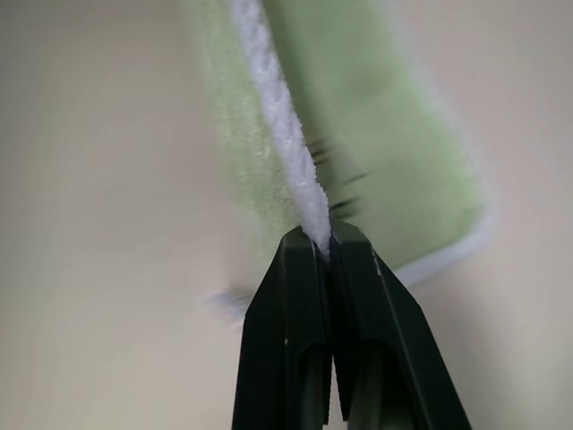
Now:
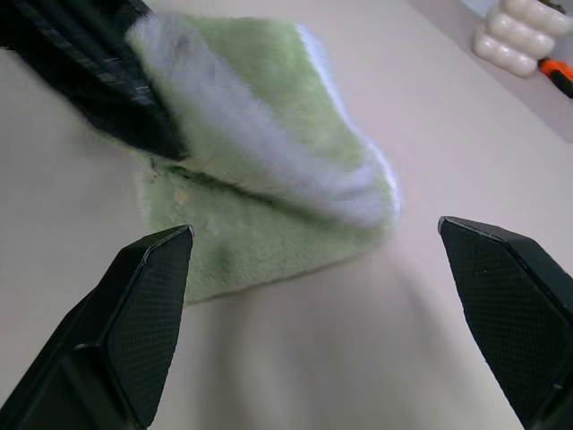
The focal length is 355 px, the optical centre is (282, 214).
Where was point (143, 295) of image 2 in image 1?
on the gripper
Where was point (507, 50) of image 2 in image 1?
out of view
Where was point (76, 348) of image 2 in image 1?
on the gripper
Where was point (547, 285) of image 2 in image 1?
on the gripper
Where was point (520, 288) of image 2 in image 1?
on the gripper
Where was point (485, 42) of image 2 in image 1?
out of view
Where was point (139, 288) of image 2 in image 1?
on the gripper
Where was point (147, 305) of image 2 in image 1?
on the gripper
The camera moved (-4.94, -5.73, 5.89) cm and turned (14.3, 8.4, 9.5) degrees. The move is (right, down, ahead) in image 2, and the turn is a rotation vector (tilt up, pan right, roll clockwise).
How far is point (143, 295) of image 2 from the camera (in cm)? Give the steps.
In image 1: it moves with the camera, so can't triangulate
Depth by eye ≈ 6.9 cm
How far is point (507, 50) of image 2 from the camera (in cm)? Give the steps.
In image 1: out of view, so can't triangulate
Depth by eye ≈ 44.5 cm
